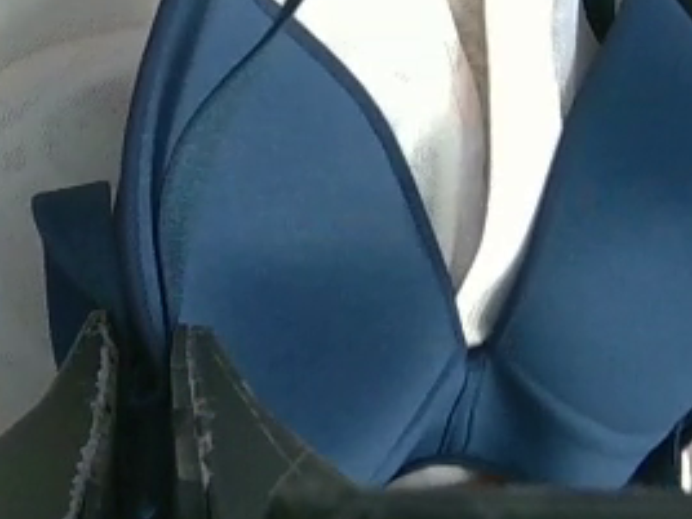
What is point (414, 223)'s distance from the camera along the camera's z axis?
223 mm

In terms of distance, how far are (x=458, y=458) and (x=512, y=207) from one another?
0.062m

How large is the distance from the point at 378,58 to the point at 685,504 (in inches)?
7.92

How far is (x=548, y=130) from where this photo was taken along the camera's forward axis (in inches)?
10.12

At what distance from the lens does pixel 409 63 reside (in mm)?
237

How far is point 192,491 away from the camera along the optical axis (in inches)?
3.31

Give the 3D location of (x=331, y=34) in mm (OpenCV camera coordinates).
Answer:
(-3, -49, 222)

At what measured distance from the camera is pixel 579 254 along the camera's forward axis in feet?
0.856

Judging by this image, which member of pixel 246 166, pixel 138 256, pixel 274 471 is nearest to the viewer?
pixel 274 471

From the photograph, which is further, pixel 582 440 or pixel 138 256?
pixel 582 440

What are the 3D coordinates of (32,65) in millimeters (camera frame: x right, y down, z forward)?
(-57, -36, 179)

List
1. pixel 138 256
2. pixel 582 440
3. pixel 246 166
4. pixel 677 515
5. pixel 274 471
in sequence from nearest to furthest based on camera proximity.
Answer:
1. pixel 677 515
2. pixel 274 471
3. pixel 138 256
4. pixel 246 166
5. pixel 582 440

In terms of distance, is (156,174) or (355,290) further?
(355,290)

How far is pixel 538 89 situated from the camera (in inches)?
10.04

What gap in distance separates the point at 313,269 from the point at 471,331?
0.070 metres

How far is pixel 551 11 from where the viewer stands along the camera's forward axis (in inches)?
10.33

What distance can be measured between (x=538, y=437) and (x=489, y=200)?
2.37 inches

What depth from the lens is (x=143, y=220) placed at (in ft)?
0.479

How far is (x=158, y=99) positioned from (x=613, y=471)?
0.564 ft

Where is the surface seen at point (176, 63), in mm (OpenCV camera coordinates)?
(-27, -31, 156)

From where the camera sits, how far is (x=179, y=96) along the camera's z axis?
0.518 ft

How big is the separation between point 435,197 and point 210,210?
3.52 inches

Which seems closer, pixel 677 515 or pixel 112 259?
pixel 677 515
